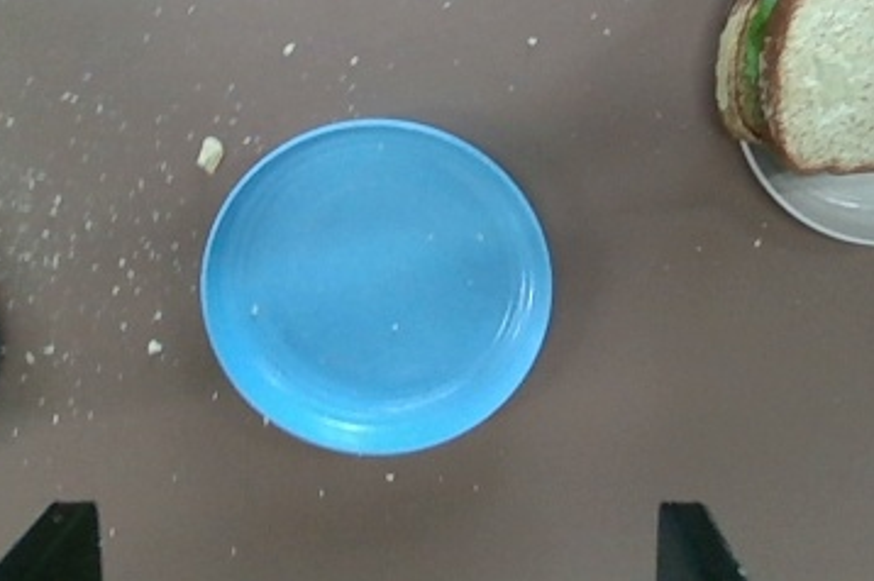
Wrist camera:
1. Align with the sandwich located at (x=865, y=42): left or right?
Right, I think.
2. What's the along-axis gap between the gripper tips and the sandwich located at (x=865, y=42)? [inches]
Close to 12.0 in.
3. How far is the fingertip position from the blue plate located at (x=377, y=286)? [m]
Close to 0.390 m.
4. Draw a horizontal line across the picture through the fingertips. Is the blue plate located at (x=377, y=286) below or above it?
The blue plate located at (x=377, y=286) appears above the fingertips in the picture.
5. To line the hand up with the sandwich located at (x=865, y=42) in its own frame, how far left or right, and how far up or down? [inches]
Move the gripper 8.5 in to the right and 3.8 in up.
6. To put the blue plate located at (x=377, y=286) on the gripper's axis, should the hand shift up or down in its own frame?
The gripper should go down.
